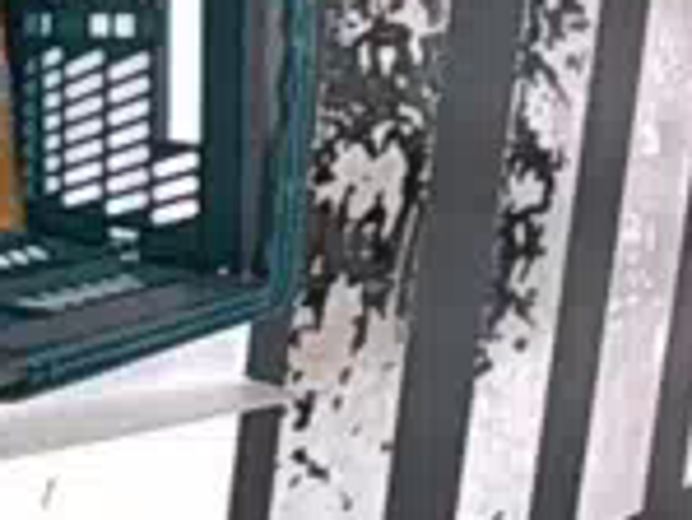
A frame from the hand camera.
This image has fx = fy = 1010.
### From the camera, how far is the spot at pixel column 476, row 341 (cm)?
~248 centimetres.

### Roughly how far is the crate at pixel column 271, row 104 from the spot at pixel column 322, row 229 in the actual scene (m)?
~1.55 metres.

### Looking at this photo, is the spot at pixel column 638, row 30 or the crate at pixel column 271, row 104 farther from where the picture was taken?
The spot at pixel column 638, row 30.

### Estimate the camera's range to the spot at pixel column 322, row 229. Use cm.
~191 centimetres.

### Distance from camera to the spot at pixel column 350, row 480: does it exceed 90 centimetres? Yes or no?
Yes.

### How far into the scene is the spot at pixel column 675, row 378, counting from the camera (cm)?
~369 centimetres.

